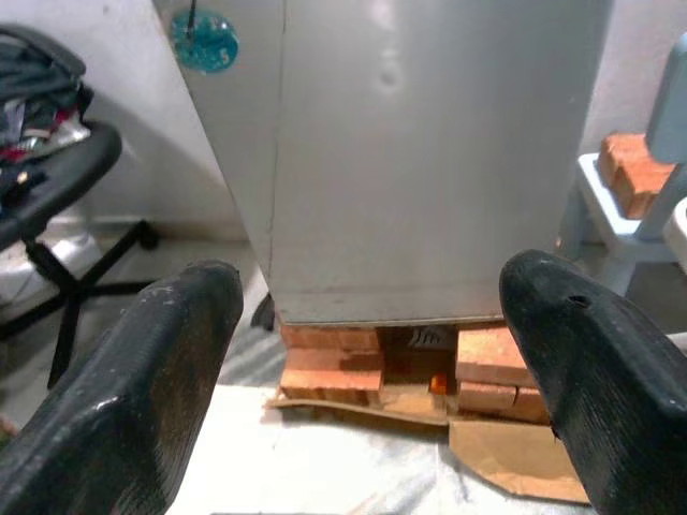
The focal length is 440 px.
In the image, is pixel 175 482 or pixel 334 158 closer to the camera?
pixel 175 482

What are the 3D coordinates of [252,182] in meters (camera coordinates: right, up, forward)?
(-0.126, 0.100, 0.575)

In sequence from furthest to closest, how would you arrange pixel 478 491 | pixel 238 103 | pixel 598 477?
pixel 478 491 → pixel 238 103 → pixel 598 477

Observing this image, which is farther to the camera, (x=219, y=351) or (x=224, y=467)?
(x=224, y=467)

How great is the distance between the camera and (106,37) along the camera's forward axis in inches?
38.66

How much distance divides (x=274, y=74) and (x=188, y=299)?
447 mm

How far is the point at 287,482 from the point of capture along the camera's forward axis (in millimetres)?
811

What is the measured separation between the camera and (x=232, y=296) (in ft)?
0.32

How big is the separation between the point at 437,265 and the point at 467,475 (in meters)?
0.41

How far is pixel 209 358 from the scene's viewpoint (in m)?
0.08

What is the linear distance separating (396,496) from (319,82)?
0.70 meters

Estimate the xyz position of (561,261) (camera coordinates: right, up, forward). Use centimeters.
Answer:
(4.6, -0.1, 9.1)

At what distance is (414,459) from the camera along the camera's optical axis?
2.651 feet

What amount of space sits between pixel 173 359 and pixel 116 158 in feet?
3.43

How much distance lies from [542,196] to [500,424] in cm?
42.5

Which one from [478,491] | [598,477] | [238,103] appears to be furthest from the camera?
[478,491]

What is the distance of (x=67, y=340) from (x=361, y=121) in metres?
0.97

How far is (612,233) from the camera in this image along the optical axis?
77.6 cm

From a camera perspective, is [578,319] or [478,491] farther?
[478,491]

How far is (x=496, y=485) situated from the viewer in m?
0.75

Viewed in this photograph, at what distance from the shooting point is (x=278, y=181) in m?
0.57

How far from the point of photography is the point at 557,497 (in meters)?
0.72

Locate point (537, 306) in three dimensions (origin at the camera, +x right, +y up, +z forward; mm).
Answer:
(36, -9, 83)
